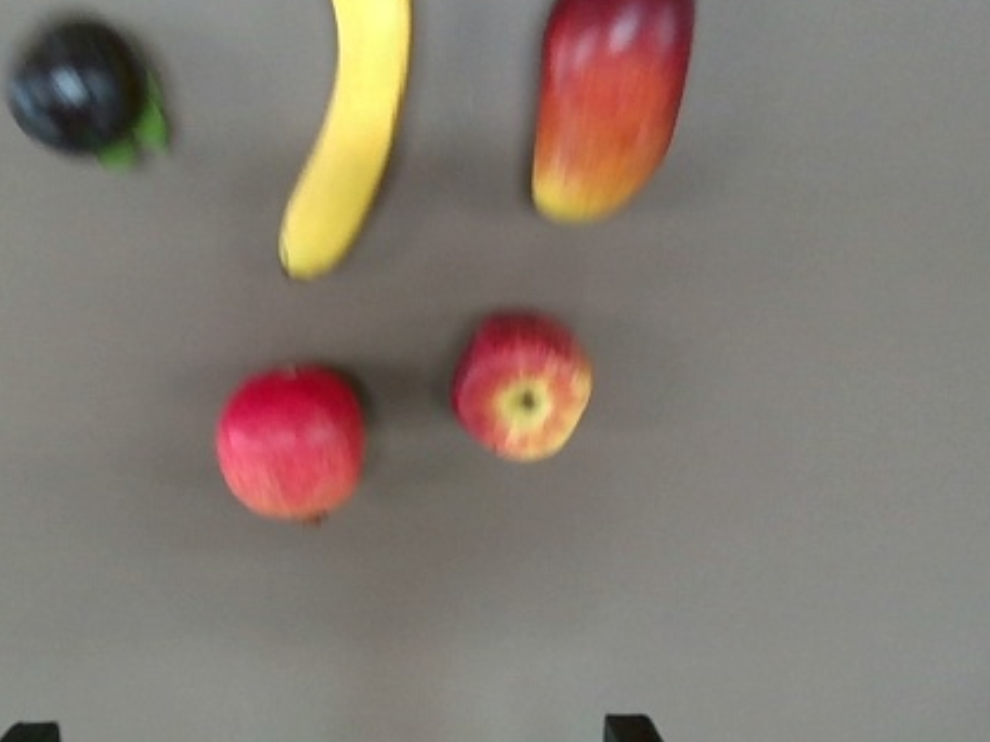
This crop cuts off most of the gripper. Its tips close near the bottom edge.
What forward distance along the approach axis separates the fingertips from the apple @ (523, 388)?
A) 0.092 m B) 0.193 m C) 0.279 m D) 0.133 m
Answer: C
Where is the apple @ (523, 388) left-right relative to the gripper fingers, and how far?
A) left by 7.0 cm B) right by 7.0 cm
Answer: B
